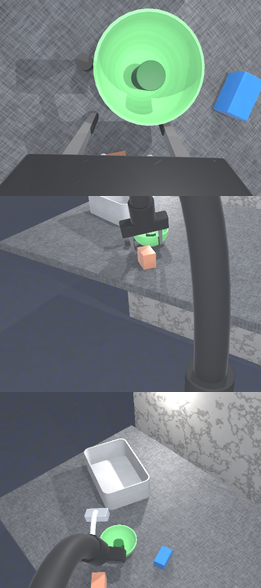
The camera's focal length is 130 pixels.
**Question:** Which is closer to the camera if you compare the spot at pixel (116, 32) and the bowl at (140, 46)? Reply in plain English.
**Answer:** Between the spot at pixel (116, 32) and the bowl at (140, 46), the lens is nearest to the spot at pixel (116, 32).

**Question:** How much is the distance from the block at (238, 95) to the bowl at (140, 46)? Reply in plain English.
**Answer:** A straight line from the block at (238, 95) to the bowl at (140, 46) would be 15.0 centimeters long.

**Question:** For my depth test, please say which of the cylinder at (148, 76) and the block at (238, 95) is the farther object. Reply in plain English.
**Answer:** Comparing the cylinder at (148, 76) with the block at (238, 95), the object at greater depth is the block.

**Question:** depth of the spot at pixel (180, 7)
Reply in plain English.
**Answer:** The z-distance from the camera to the spot at pixel (180, 7) is 18.0 centimeters.

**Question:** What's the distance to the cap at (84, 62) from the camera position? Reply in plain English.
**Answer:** The camera sees the cap at (84, 62) at a depth of 15.4 centimeters.

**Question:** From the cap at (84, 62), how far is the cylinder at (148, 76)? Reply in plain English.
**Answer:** The cap at (84, 62) and the cylinder at (148, 76) are 7.9 centimeters apart.

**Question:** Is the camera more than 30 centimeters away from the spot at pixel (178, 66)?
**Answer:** No

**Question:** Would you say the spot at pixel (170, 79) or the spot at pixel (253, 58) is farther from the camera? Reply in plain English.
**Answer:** Checking the spot at pixel (170, 79) against the spot at pixel (253, 58), the farther from the camera turns out to be the spot at pixel (253, 58).

